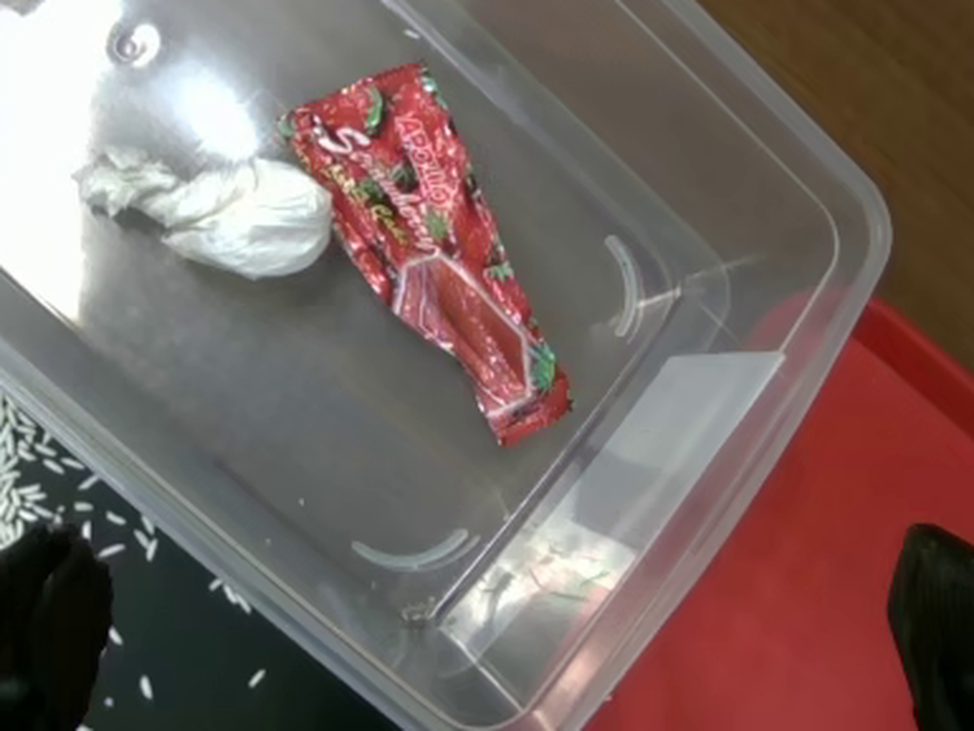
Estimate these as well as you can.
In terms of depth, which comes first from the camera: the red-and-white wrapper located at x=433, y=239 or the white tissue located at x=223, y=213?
white tissue
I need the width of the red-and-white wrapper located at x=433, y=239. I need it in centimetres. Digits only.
4.6
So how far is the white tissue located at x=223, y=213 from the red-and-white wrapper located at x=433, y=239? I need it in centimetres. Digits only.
7.1
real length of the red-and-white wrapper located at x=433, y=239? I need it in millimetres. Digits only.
135
